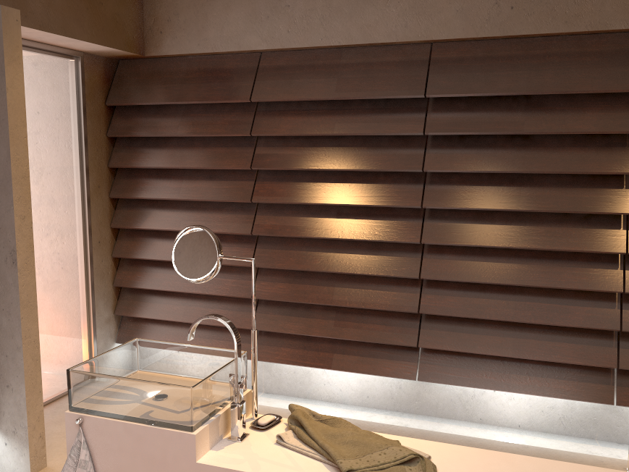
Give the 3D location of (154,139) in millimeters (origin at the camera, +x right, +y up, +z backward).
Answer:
(-990, 597, -3968)

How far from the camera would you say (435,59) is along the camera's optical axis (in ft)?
11.0

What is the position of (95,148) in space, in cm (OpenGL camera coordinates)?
(-133, 53, -388)

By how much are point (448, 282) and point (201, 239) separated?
1815 mm

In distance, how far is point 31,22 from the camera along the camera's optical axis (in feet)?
9.95

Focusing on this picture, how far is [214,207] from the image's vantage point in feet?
12.7

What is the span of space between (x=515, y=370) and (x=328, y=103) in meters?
1.75

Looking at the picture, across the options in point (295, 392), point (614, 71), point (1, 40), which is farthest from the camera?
point (295, 392)

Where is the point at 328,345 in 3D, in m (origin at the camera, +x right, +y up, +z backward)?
(0.08, -0.64, -3.71)

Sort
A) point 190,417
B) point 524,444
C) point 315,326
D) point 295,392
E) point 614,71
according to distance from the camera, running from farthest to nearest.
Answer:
point 295,392 > point 315,326 > point 524,444 > point 614,71 > point 190,417

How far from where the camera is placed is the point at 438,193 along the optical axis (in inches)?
133

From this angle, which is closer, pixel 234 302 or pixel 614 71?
pixel 614 71

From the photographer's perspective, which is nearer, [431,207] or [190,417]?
[190,417]

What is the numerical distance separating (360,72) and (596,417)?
2211mm

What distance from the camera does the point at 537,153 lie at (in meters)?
3.20

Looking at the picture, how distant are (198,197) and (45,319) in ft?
3.63

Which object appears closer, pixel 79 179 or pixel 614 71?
pixel 614 71

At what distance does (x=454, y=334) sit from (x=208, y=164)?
1695mm

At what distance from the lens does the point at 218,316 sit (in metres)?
1.81

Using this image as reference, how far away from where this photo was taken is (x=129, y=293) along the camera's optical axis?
4141mm

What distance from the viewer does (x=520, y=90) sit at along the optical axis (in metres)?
3.15

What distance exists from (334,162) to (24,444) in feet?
6.71

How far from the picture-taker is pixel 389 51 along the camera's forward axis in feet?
11.4
